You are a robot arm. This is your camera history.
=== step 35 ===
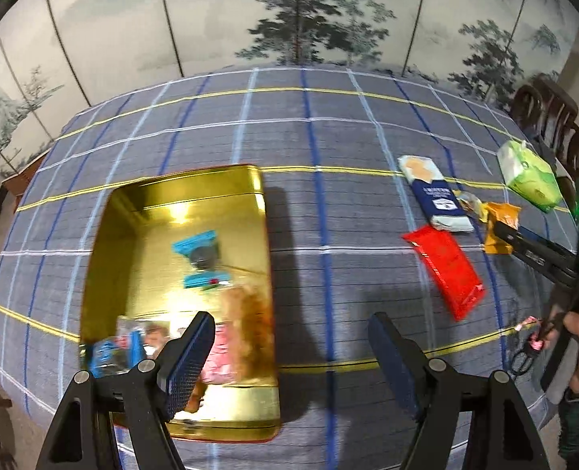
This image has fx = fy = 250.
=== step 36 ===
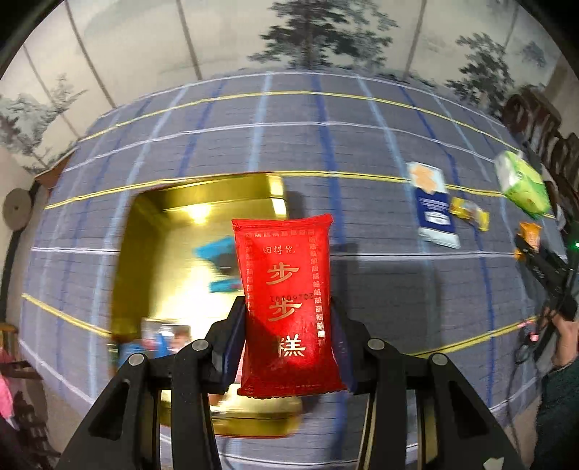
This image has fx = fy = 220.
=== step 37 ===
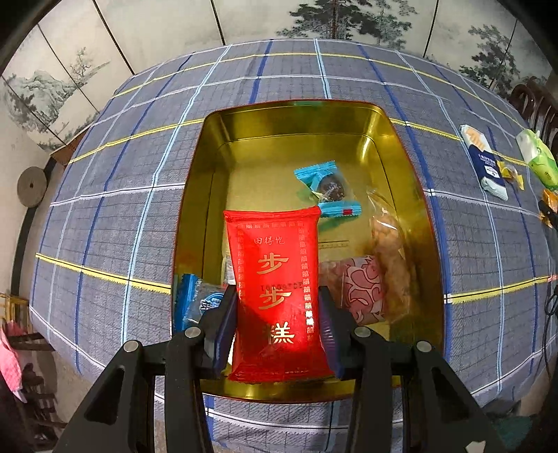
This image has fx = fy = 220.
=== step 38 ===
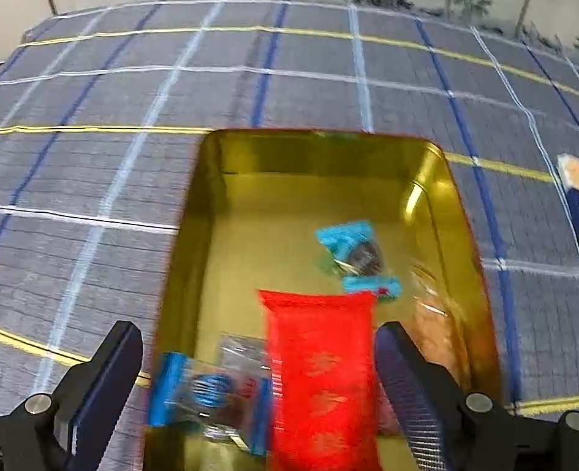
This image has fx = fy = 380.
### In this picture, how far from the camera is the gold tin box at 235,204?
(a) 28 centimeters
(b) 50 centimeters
a

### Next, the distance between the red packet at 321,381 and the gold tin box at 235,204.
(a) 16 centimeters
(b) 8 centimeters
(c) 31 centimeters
a

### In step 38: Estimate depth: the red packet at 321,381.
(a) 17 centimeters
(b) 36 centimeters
a

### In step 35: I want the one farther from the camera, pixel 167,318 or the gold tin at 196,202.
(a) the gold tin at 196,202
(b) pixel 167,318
a

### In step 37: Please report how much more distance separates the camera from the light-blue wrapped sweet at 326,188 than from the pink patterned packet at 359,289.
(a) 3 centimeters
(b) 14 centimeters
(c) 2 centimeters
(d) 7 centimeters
a

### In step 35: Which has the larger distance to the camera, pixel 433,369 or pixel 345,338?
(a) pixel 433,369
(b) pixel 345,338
b

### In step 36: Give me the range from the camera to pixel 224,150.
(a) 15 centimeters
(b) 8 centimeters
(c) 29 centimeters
c

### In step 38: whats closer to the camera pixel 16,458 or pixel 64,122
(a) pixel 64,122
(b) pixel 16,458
b

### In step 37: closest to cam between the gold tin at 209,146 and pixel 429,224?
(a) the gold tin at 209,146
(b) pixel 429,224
b

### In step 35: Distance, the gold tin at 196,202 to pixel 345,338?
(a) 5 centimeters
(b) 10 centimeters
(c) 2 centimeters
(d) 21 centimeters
d

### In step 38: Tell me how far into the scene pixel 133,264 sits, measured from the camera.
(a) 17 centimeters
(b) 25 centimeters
b

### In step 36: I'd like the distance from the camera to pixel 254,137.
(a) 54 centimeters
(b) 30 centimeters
b

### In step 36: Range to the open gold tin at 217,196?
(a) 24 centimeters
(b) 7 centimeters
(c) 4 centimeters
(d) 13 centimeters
a

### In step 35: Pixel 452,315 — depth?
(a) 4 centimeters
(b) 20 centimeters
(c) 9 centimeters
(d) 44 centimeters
b

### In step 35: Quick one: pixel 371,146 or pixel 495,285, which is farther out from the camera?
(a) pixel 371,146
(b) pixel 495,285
a

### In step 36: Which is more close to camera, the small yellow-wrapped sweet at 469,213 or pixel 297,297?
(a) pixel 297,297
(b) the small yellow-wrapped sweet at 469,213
a

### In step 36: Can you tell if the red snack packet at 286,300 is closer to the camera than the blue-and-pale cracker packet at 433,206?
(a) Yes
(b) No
a

